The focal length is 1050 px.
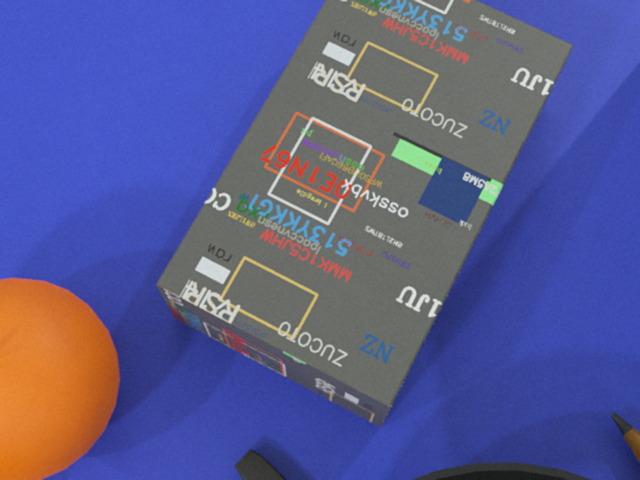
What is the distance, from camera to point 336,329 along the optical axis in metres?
0.41

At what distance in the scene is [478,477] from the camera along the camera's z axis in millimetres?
402

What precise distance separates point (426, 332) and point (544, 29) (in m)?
0.19

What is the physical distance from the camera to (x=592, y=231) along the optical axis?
481 mm

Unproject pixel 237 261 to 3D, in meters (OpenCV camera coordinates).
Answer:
(-0.032, 0.008, 0.413)

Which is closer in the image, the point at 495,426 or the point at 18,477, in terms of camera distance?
the point at 18,477

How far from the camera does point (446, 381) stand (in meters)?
0.46

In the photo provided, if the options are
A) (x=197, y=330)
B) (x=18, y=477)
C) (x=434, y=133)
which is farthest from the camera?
(x=197, y=330)

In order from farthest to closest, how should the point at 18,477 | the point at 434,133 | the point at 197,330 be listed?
the point at 197,330 > the point at 434,133 > the point at 18,477

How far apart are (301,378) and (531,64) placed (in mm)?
163

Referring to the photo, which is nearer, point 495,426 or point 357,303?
point 357,303

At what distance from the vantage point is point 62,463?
40.6cm

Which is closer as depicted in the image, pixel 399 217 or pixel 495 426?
pixel 399 217

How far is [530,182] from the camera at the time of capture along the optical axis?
1.600ft

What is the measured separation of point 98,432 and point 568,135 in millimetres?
253

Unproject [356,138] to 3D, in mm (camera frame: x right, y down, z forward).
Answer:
(15, -41, 429)

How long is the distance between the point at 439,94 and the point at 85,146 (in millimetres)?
170

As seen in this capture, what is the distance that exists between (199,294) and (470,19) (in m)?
0.16

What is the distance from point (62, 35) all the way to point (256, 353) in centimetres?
18.9

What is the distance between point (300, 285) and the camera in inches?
16.16

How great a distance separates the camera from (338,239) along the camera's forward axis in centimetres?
41.6

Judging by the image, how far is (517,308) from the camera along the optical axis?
0.47 metres

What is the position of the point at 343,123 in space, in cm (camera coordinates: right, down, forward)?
(1.0, -4.8, 43.1)
